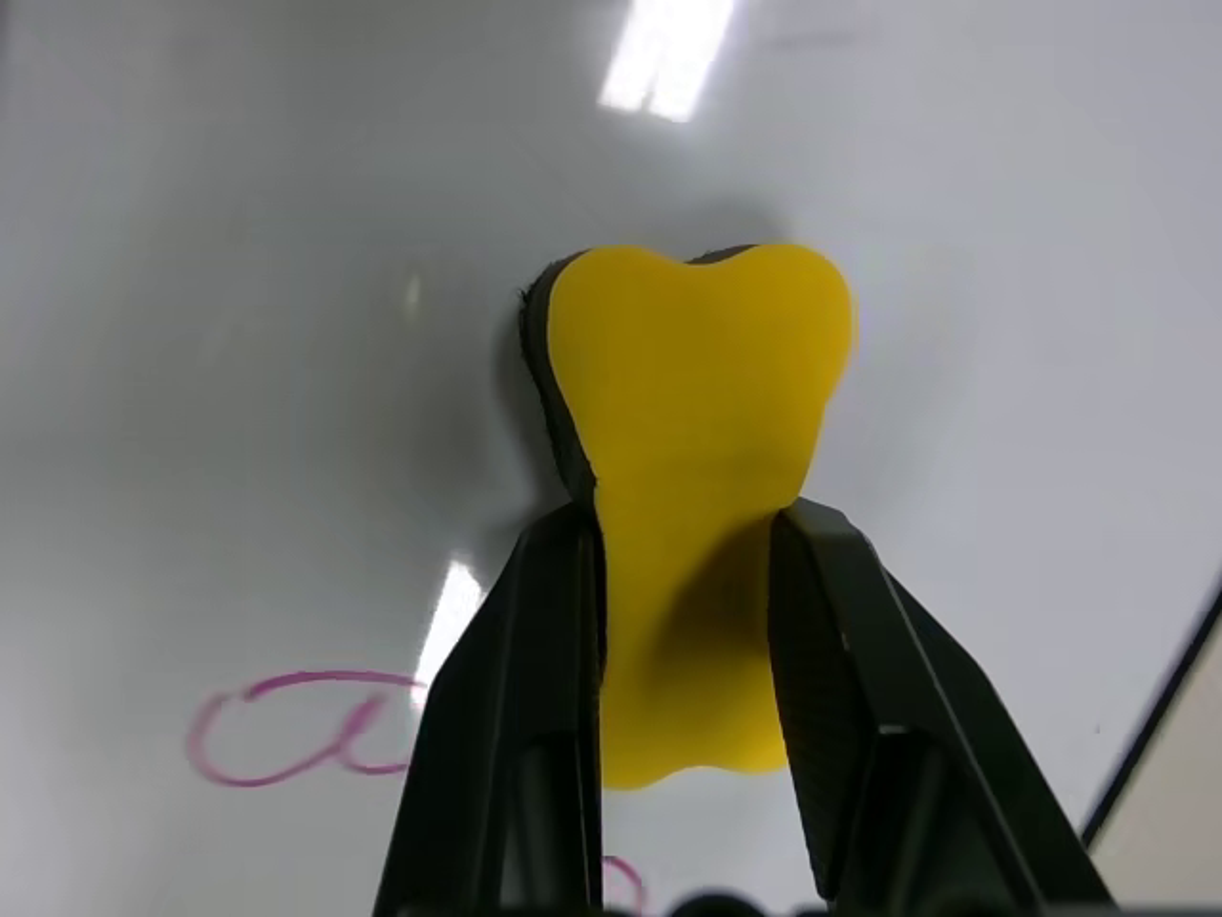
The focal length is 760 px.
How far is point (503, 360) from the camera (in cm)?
10.1
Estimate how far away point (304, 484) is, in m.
0.101
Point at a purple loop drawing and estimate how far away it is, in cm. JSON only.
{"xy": [285, 730], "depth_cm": 11.4}
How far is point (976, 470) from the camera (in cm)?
11.9
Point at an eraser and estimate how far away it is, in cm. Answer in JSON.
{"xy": [694, 461], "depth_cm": 8.5}
